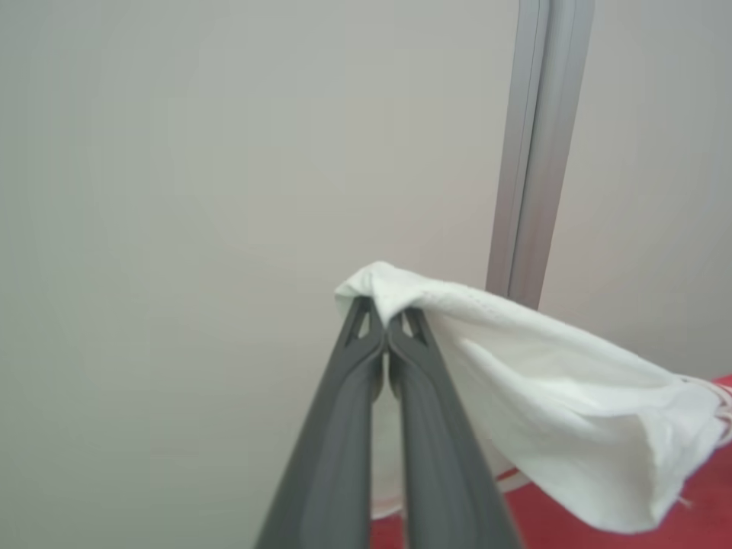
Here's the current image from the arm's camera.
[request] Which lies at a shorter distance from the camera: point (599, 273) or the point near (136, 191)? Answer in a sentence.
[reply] The point near (136, 191) is in front.
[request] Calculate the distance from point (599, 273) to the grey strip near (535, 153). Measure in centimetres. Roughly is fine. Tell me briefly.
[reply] Around 16 centimetres, point to point.
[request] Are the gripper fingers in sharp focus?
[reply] No, they look blurry, especially toward the bottom of the photo.
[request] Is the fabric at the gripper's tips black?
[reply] No, the fabric there is white.
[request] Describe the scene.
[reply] Two dark grey gripper fingers reach up from the bottom of the view and meet at a piece of white fabric, which drapes off to the lower right. Behind it is a plain pale grey surface with a metallic-looking grey strip running up the right side. A red area shows along the bottom right, with some thin white cords or edging near the cloth.
